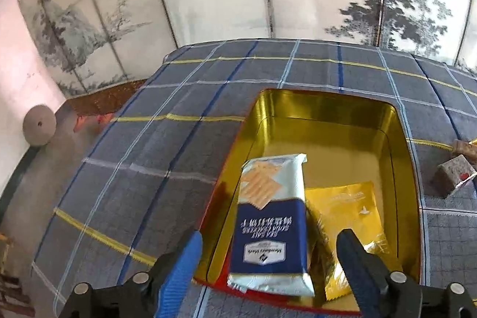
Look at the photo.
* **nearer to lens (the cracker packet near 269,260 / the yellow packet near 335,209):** cracker packet
